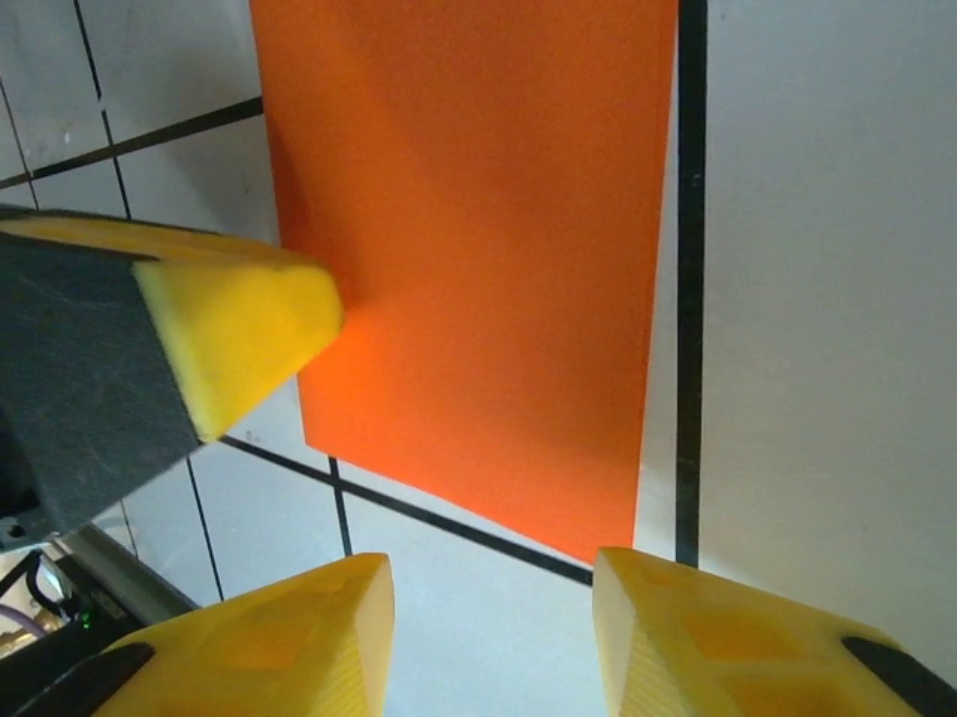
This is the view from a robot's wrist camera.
Depth aside, aligning with the orange sheet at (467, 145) needs a move of 4 millimeters left and 60 millimeters up.
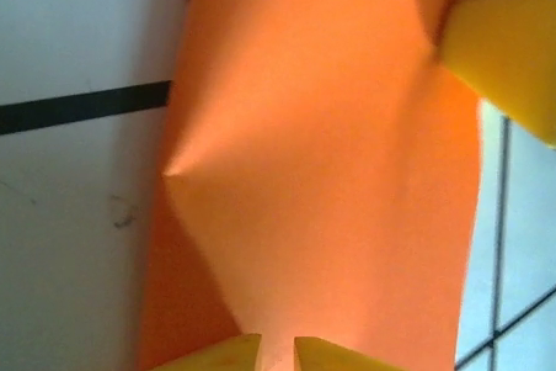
Depth aside, aligning with the orange sheet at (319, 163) needs a move of 9 millimeters right and 31 millimeters up.
